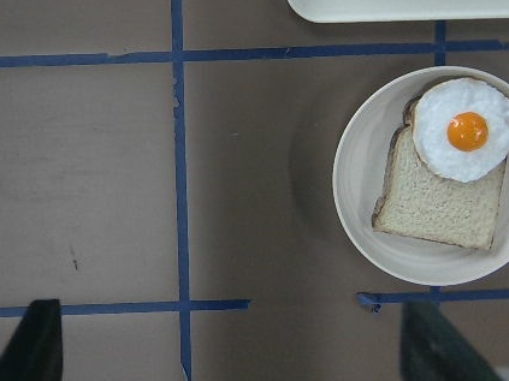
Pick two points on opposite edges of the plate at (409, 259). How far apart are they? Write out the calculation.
True span: about 20.2 cm
Edge pixels: (442, 66), (442, 285)
Apparent span = 285 - 66 = 219 px
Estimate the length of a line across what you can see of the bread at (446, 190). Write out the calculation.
True span: about 10.7 cm
Edge pixels: (385, 175), (498, 204)
Apparent span = sqrt((498 - 385)^2 + (204 - 175)^2) = 117 px
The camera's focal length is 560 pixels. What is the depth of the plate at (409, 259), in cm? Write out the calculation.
Depth = focal length * true span / apparent span = 560 * 20.2 / 219 = 51.7 cm
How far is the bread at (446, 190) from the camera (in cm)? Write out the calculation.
Depth = focal length * true span / apparent span = 560 * 10.7 / 117 = 51.2 cm
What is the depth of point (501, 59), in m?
0.516
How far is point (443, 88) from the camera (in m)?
0.495
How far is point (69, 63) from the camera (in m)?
0.517
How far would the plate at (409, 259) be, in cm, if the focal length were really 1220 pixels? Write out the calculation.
Depth = focal length * true span / apparent span = 1220 * 20.2 / 219 = 112.5 cm
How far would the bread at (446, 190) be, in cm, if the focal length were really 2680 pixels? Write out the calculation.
Depth = focal length * true span / apparent span = 2680 * 10.7 / 117 = 245.1 cm
